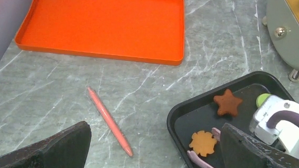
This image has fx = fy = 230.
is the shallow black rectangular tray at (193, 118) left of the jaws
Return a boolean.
false
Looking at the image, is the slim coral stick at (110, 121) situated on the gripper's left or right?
left
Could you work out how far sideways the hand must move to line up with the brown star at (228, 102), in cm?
right: 12.0 cm
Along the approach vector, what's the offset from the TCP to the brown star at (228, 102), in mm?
173 mm
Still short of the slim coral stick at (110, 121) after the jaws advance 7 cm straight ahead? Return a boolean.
true
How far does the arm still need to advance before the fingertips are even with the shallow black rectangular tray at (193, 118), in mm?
152 mm
